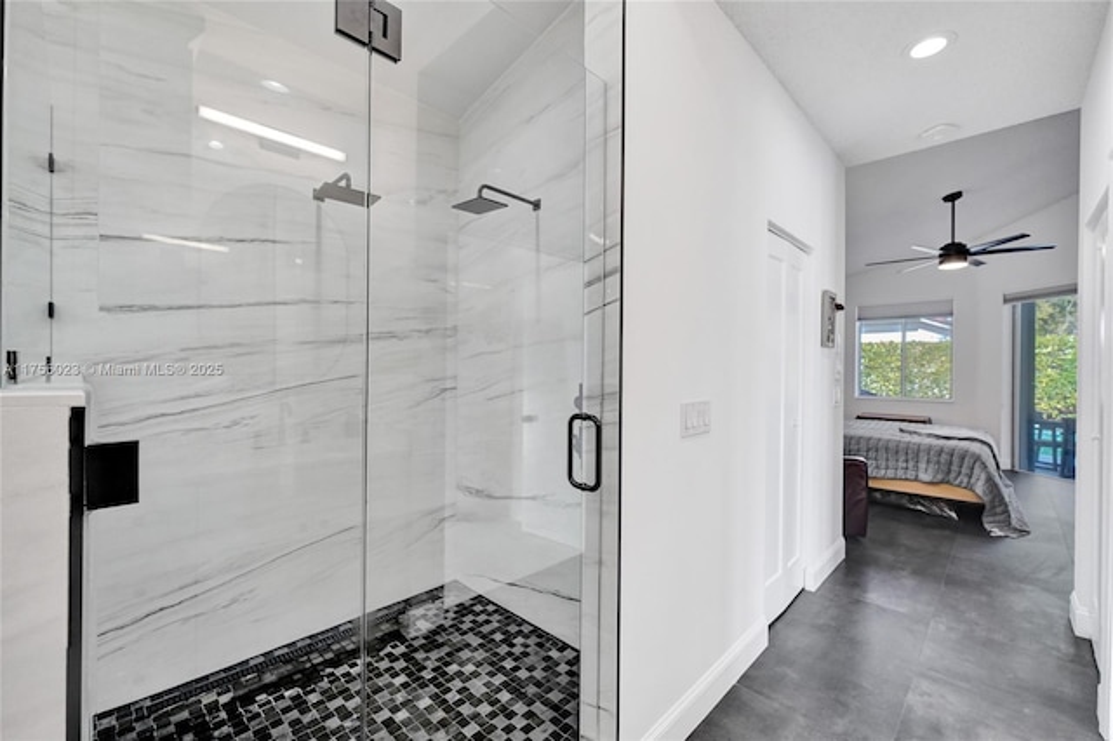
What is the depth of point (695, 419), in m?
1.859
